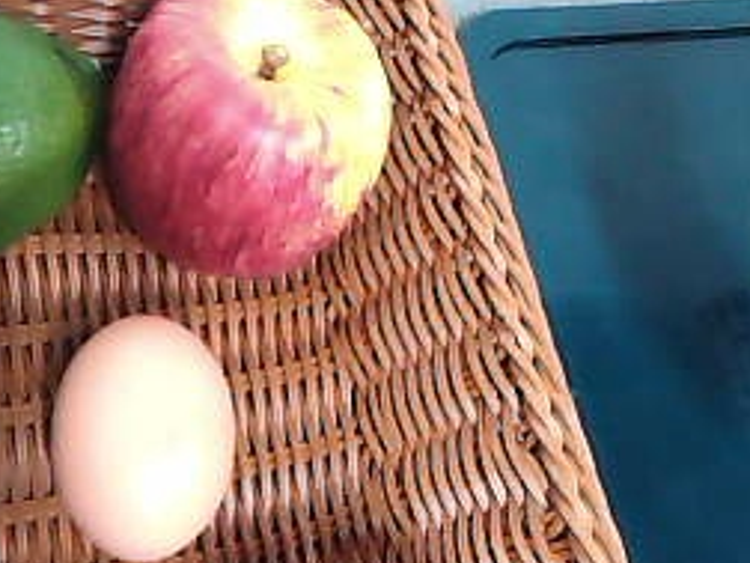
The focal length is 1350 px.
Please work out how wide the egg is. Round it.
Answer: ~4 centimeters
